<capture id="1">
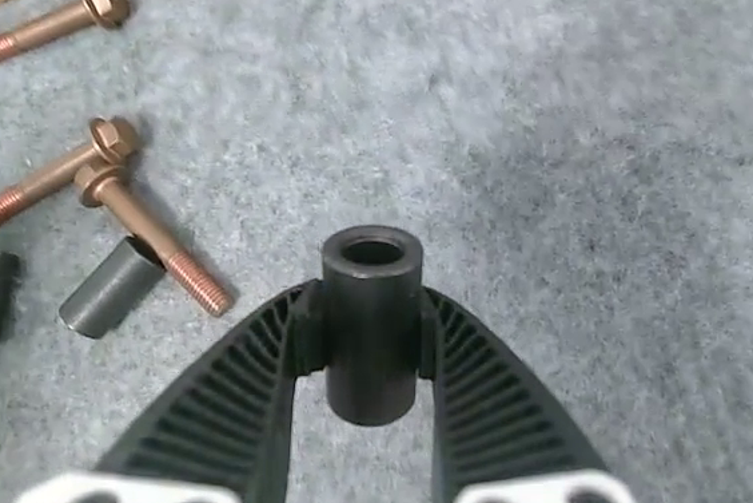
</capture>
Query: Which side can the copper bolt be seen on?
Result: left
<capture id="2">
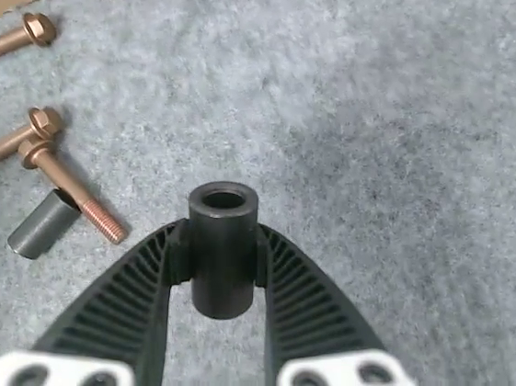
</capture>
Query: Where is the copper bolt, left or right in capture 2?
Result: left
